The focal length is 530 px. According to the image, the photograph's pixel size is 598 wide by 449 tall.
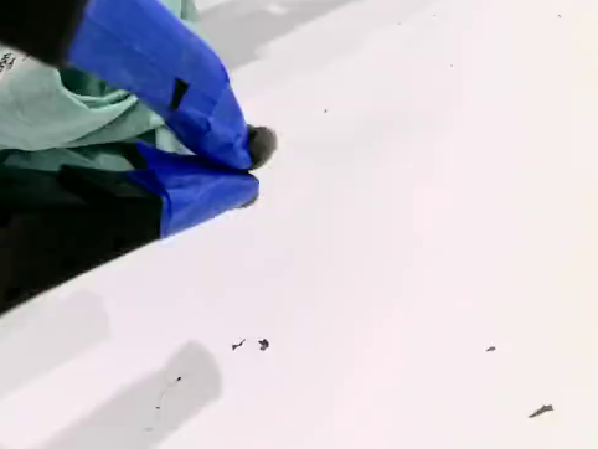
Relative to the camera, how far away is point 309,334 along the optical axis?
0.15 meters

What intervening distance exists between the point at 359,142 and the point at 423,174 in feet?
0.10

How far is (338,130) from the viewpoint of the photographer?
0.22m

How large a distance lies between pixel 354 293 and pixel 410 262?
0.02 metres

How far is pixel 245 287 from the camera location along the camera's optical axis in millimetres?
159

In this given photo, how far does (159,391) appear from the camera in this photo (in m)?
0.14

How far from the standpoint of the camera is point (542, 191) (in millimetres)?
197

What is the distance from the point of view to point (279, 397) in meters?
0.14

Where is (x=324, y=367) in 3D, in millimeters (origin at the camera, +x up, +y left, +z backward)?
(-41, -7, -142)

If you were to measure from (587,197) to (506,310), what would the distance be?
0.07 meters

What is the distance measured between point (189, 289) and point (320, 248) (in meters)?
0.04

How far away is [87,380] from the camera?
136 millimetres

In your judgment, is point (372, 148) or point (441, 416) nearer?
point (441, 416)

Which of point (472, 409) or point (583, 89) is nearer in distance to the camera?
point (472, 409)

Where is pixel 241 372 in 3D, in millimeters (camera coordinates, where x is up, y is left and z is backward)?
(-42, 15, -140)

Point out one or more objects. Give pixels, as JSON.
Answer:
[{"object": "tshirt", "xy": [39, 98]}]

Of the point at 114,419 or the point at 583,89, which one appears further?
the point at 583,89

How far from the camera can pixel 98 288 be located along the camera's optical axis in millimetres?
155
